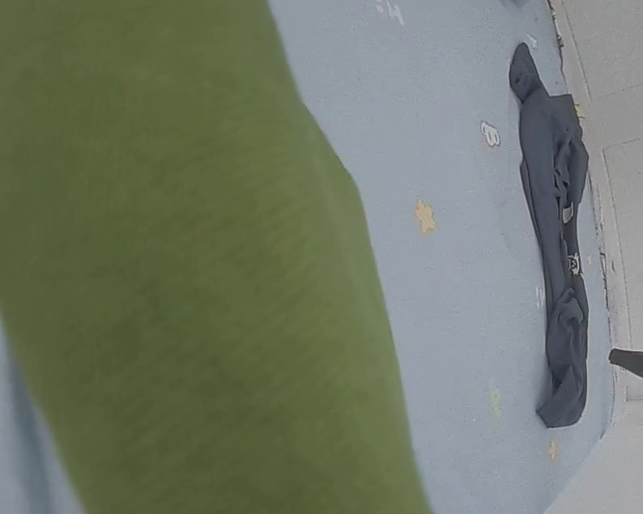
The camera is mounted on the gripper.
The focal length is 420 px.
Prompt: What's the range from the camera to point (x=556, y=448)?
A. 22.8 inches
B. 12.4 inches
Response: A

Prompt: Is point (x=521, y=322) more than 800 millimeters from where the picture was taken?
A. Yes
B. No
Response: B

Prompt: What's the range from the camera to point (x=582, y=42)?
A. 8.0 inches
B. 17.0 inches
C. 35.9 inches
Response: C

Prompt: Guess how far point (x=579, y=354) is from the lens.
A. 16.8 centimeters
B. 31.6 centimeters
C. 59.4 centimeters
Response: C

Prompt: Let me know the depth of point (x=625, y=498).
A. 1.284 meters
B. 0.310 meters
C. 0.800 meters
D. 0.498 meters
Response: C

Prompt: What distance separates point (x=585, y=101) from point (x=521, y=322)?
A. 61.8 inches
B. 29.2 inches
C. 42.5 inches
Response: B

